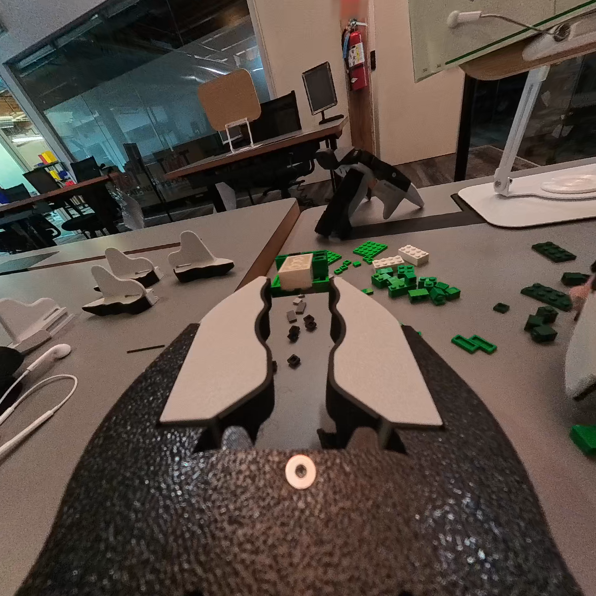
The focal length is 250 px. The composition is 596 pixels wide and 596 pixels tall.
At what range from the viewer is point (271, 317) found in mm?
271

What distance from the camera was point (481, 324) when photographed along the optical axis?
19.8 centimetres

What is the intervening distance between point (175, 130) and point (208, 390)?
484.1 cm

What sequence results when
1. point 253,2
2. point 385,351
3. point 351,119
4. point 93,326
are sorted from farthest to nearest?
point 253,2, point 351,119, point 93,326, point 385,351

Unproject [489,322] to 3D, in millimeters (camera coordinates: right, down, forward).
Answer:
(151, 19, 198)

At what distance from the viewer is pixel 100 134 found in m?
3.97

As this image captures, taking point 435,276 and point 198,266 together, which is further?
point 198,266

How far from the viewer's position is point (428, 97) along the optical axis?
2.85 m

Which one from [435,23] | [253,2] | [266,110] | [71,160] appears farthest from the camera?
[71,160]

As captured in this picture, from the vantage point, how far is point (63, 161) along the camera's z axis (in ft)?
13.81

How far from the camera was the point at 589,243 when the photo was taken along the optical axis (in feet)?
0.80

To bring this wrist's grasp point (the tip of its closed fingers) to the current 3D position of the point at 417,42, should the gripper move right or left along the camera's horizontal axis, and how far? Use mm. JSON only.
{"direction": "right", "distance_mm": 116}

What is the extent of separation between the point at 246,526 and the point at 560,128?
342.7 centimetres

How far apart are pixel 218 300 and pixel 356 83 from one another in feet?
7.38

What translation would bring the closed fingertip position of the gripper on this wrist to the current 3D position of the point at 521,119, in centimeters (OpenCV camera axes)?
(26.4, -20.2, 15.3)

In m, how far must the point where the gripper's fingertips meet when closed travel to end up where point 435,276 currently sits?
0.18

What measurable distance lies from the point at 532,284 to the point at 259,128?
9.077 ft

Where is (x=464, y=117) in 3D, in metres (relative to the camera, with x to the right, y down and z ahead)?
(0.773, -0.835, 1.158)

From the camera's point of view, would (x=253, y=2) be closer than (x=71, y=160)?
Yes

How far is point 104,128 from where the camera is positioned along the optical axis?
3.90 meters

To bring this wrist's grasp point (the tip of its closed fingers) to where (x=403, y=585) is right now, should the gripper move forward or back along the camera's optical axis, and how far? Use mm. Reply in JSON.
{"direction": "back", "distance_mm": 107}

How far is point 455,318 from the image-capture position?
0.21 meters

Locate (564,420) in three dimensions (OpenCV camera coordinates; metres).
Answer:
(0.144, 0.066, 0.135)

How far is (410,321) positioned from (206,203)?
184.24 inches

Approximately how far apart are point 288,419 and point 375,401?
0.405ft

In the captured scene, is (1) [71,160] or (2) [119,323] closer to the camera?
(2) [119,323]

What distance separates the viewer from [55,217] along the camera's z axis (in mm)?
3834
